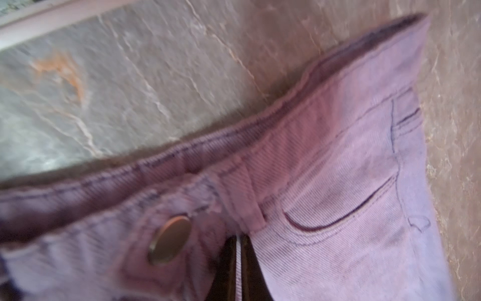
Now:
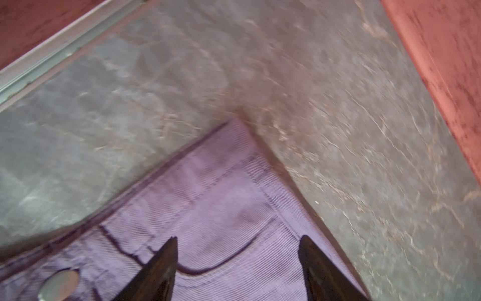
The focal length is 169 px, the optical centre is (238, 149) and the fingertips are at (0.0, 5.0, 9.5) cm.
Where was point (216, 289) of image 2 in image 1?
[324, 250]
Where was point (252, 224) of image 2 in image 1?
[374, 180]
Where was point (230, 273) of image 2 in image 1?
[339, 233]
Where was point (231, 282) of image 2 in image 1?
[337, 245]
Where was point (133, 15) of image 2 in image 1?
out of view
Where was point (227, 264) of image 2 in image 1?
[340, 223]
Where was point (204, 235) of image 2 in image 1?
[323, 185]
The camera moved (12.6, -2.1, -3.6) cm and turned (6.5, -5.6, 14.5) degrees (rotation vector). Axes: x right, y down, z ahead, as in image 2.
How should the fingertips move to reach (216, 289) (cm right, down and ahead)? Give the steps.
Same point in image 1: (324, 250)
Lens distortion: small
Without the rotation = (324, 250) rotated by (-6.5, 5.6, -14.5) degrees = (383, 254)
Parallax in x = 383 - 216 = 167 px
Pixels from centre = 383 - 238 = 145 px
Depth = (focal length * move right - pixels from centre * move ahead) / parallax = (169 * 12.6 - 145 * (-3.6)) / 167 = (2129.4 - (-522)) / 167 = 2651.4 / 167 = 15.9 cm
Right of the camera ≈ -2.1 cm
Down from the camera ≈ 12.3 cm
Offset = (right, down, depth) - fingertips = (-2.1, 12.3, 15.9) - (0.0, 5.0, 9.5) = (-2.1, 7.3, 6.4) cm
Would the fingertips close on that exact spot? no
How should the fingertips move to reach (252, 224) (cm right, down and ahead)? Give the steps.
Same point in image 1: (374, 180)
Lens distortion: small
Without the rotation = (374, 180) rotated by (-6.5, 5.6, -14.5) degrees = (413, 162)
Parallax in x = 413 - 252 = 161 px
Pixels from centre = 413 - 238 = 175 px
Depth = (focal length * move right - pixels from centre * move ahead) / parallax = (169 * 12.6 - 175 * (-3.6)) / 161 = (2129.4 - (-630)) / 161 = 2759.4 / 161 = 17.1 cm
Right of the camera ≈ 1.3 cm
Down from the camera ≈ 7.2 cm
Offset = (right, down, depth) - fingertips = (1.3, 7.2, 17.1) - (0.0, 5.0, 9.5) = (1.3, 2.2, 7.6) cm
Would the fingertips close on that exact spot? no
